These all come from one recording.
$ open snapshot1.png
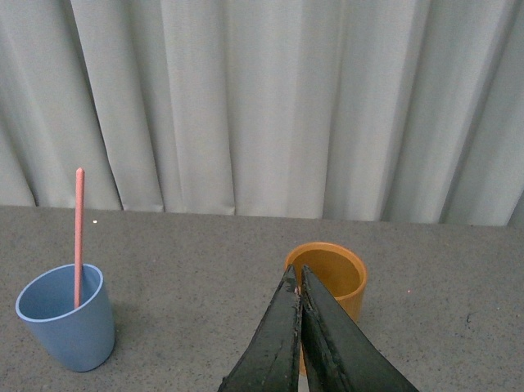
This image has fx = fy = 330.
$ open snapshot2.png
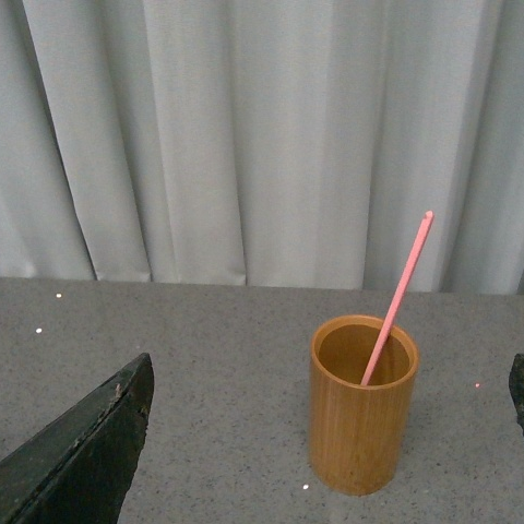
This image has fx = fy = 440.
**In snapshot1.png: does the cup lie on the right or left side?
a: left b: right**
a

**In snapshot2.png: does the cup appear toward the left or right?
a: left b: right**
b

